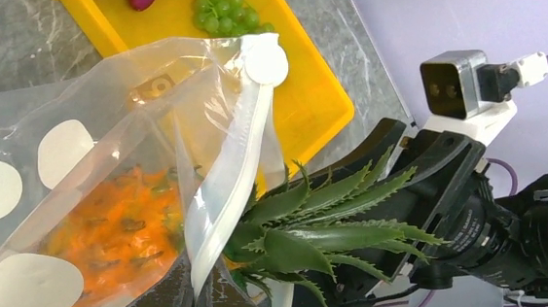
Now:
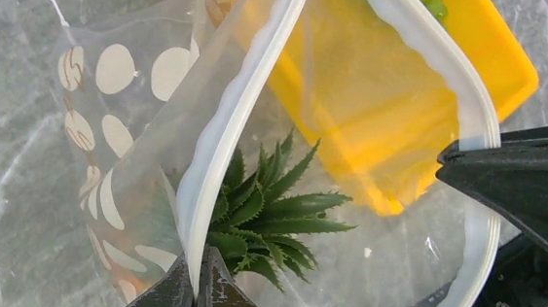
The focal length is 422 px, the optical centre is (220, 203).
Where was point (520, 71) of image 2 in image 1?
[341, 103]
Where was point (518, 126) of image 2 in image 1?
[347, 145]
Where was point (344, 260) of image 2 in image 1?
hidden
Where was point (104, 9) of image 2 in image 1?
out of view
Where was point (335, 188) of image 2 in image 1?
hidden
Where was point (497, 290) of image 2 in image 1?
[337, 275]
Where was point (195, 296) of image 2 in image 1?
on the gripper
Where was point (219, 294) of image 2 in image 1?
on the gripper
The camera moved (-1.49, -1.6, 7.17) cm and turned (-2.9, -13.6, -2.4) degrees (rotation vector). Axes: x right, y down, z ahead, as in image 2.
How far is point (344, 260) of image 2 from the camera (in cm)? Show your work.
Same point in image 1: hidden, so can't triangulate
Depth by eye: about 41.2 cm
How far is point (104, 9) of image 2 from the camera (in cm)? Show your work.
Same point in image 1: out of view, so can't triangulate
Depth by eye: about 37.8 cm
